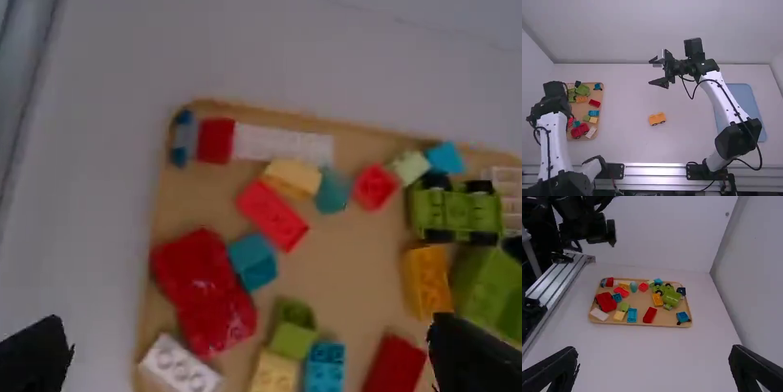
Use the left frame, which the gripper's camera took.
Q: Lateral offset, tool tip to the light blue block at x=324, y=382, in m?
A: Maybe 0.062 metres right.
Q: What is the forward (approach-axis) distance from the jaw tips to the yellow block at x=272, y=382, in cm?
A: I'd say 13.3 centimetres.
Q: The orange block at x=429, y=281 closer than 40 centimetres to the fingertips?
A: yep
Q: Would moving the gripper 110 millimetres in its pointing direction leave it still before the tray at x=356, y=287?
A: yep
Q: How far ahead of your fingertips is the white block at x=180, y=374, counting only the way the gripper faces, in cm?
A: 13.0 centimetres ahead.
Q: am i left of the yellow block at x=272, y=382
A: yep
